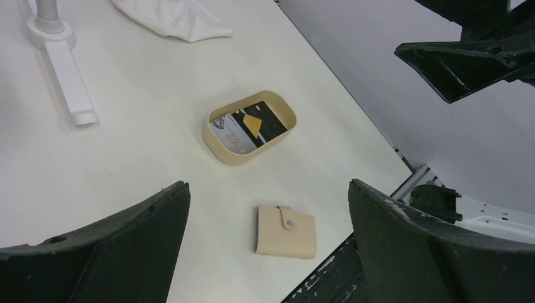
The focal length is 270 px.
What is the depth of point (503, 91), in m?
0.59
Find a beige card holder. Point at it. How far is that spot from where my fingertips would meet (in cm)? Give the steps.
Where the fingertips would meet: at (268, 186), depth ≈ 14.9 cm
Beige card holder: at (284, 226), depth ≈ 43.7 cm
Ahead = object depth - fingertip depth = 43.7 - 14.9 = 28.8 cm
Right of the fingertips ≈ 2.3 cm
Down from the fingertips ≈ 10.0 cm
Straight-line distance = sqrt(ahead^2 + right^2 + down^2) = sqrt(28.8^2 + 2.3^2 + 10.0^2) = 30.6 cm
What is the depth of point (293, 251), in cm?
43.1
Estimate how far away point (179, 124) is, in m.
0.47
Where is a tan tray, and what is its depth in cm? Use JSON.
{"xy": [235, 159], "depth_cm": 45.1}
